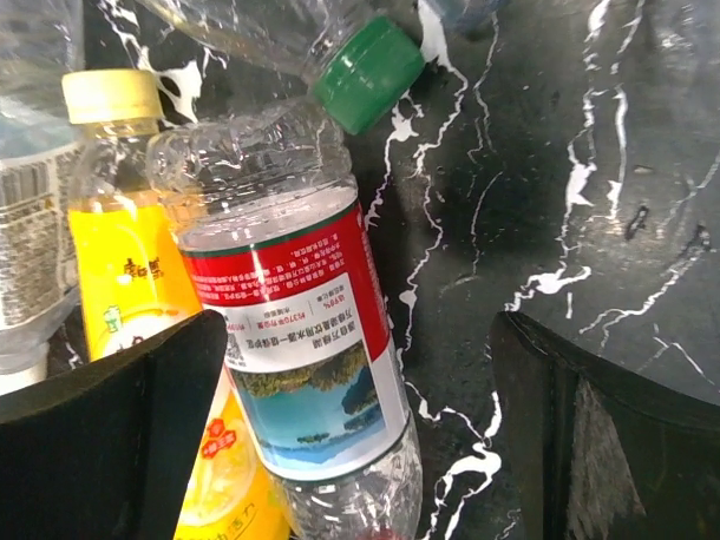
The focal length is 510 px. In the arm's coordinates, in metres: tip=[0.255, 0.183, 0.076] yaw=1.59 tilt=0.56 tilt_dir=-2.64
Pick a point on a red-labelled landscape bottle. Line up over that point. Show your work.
Red-labelled landscape bottle: at (296, 328)
Where the gripper would land: (381, 282)
Error right in the image ≈ -0.020 m
Error up in the image ≈ -0.007 m
Image right, in the arm's axes = (cos(yaw), sin(yaw)) = (cos(1.59), sin(1.59)) = (-0.019, 1.000)
Image up, in the arm's axes = (-sin(yaw), cos(yaw)) = (-1.000, -0.019)
Move = error right * image right + error up * image up = -0.020 * (-0.019, 1.000) + (-0.007) * (-1.000, -0.019) = (0.007, -0.020) m
Goal = tip + move = (0.255, 0.183) + (0.007, -0.020) = (0.262, 0.163) m
Length of the move = sqrt(0.007^2 + (-0.020)^2) = 0.021 m
Already lined up (within 0.02 m)? 0.021 >= 0.02, so no
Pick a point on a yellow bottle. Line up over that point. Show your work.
Yellow bottle: at (131, 269)
Where the gripper would land: (381, 282)
Error right in the image ≈ -0.085 m
Error up in the image ≈ 0.003 m
Image right, in the arm's axes = (cos(yaw), sin(yaw)) = (cos(1.59), sin(1.59)) = (-0.019, 1.000)
Image up, in the arm's axes = (-sin(yaw), cos(yaw)) = (-1.000, -0.019)
Move = error right * image right + error up * image up = -0.085 * (-0.019, 1.000) + 0.003 * (-1.000, -0.019) = (-0.001, -0.085) m
Goal = tip + move = (0.255, 0.183) + (-0.001, -0.085) = (0.254, 0.098) m
Length of the move = sqrt((-0.001)^2 + (-0.085)^2) = 0.085 m
Already lined up (within 0.02 m)? 0.085 >= 0.02, so no
